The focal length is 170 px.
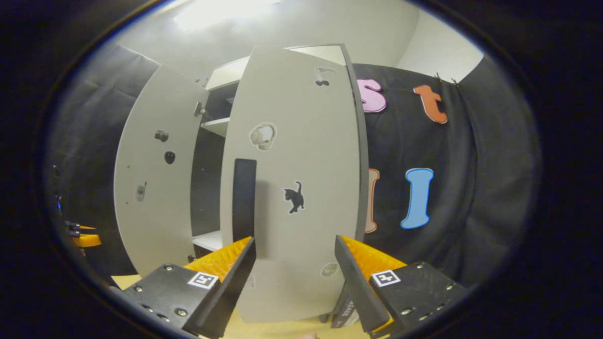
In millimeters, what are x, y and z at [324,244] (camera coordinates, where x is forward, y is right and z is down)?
(276, 45, 163)

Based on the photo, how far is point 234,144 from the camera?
0.237 m

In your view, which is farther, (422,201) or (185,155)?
(422,201)

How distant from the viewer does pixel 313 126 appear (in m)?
0.290

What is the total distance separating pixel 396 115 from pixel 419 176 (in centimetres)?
34.0

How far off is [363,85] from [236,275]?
2.964 feet

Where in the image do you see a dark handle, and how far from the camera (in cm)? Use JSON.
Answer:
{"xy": [244, 198], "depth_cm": 23.1}

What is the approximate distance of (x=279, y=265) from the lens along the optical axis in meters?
0.245

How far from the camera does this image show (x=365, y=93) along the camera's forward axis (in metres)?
0.670

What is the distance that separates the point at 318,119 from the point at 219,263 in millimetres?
294

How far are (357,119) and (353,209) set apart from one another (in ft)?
0.717

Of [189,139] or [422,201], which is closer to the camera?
[189,139]

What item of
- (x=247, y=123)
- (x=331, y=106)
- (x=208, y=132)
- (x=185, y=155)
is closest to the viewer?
(x=247, y=123)

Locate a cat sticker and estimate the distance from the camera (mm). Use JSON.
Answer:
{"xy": [293, 197], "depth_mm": 268}

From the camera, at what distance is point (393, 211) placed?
0.617 m

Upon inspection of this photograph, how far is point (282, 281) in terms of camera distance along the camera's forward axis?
0.795 feet

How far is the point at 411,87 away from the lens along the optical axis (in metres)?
0.617

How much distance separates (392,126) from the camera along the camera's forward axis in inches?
25.03

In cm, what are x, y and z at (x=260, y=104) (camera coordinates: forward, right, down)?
(25.7, -7.2, -13.2)
